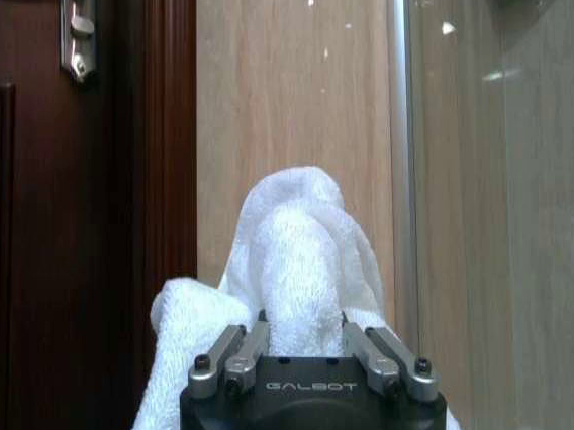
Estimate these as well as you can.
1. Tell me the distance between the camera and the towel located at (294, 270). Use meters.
0.191 m
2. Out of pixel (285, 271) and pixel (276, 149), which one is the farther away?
pixel (276, 149)
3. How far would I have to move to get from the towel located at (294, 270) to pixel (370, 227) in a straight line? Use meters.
0.541 m
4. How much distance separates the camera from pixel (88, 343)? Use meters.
0.455 m
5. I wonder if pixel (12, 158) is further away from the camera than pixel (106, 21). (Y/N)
N
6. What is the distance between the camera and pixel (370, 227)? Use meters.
0.704 m
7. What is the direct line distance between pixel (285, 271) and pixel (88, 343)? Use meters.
0.395 m
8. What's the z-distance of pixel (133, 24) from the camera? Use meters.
0.446 m
